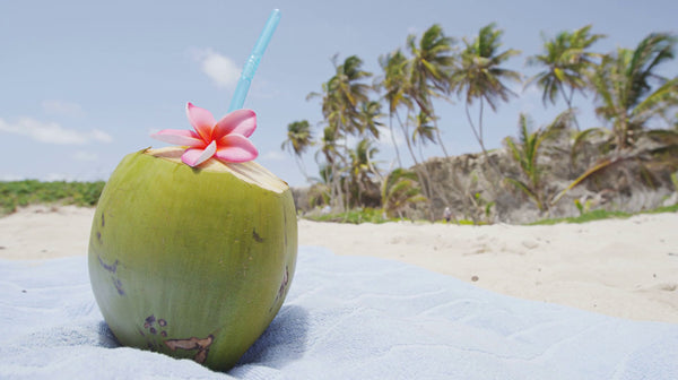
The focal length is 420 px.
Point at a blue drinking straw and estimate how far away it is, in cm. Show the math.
Pixel: (253, 61)
Edge pixels: (231, 111), (277, 9)
Size in pixels = √((277 - 231)² + (111 - 9)²) = 112 px
Real size ≈ 10.3 cm
Depth = focal length × real size / size in pixels = 420 × 10.3 / 112 = 38.6 cm
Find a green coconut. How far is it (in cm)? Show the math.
Pixel: (192, 256)
Edge pixels: (167, 149), (219, 369)
Size in pixels = √((219 - 167)² + (369 - 149)²) = 226 px
Real size ≈ 16.6 cm
Depth = focal length × real size / size in pixels = 420 × 16.6 / 226 = 30.8 cm
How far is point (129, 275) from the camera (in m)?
0.30
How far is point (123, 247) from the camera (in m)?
0.30
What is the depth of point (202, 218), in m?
0.29
